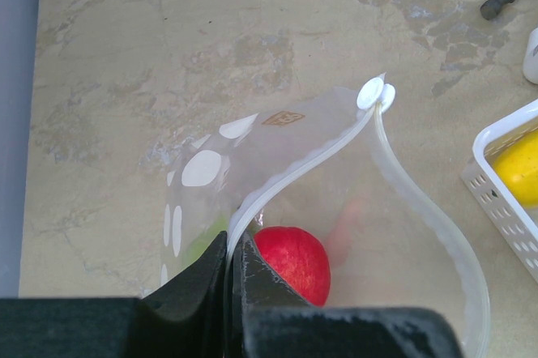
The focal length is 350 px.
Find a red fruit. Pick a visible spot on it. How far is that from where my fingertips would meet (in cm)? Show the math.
Where the fingertips would meet: pixel (235, 233), depth: about 14.8 cm
Red fruit: pixel (292, 250), depth: about 26.8 cm
Forward = object depth - fingertip depth = 26.8 - 14.8 = 12.0 cm
Right of the fingertips: about 3.8 cm
Down from the fingertips: about 3.3 cm
Straight-line distance = sqrt(forward^2 + right^2 + down^2) = sqrt(12.0^2 + 3.8^2 + 3.3^2) = 13.0 cm
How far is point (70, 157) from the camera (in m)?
0.472
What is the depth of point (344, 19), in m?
0.394
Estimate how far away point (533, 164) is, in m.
0.254
